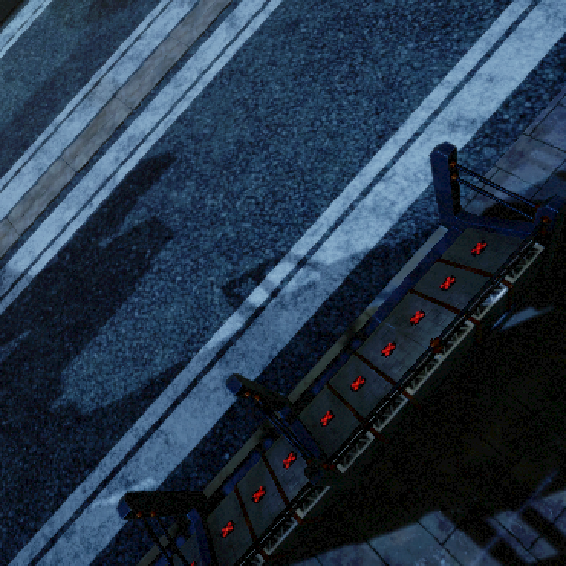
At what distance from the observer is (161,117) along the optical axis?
6.84 meters

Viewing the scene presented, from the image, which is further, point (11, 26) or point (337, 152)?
point (11, 26)

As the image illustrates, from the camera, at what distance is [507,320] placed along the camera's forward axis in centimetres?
428

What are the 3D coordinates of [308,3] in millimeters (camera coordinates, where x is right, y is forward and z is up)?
(314, 6607, 3750)

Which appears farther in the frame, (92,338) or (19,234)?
(19,234)

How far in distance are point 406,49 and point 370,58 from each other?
1.31 feet

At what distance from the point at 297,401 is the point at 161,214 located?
307 cm

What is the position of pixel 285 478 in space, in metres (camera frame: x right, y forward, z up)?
(0.00, 3.89, -1.54)

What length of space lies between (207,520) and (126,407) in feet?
5.51

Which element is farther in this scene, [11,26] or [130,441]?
[11,26]

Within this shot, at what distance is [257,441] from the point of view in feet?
15.2

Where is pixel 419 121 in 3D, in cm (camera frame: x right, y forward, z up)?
(144, 533, 172)

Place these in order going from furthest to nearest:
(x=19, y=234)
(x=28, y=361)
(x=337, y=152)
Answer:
(x=19, y=234) > (x=28, y=361) > (x=337, y=152)

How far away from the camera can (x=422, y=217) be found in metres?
4.92

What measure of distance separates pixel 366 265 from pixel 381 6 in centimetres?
346

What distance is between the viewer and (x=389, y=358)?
3973mm

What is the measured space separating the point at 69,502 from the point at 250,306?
2.86 metres

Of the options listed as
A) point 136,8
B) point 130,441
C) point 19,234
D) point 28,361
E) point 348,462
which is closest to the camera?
point 348,462

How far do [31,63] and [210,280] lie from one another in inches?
249

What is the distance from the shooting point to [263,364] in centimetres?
493

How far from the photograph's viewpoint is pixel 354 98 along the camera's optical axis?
226 inches

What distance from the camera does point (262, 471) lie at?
13.6 feet

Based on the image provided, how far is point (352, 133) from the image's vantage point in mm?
5577
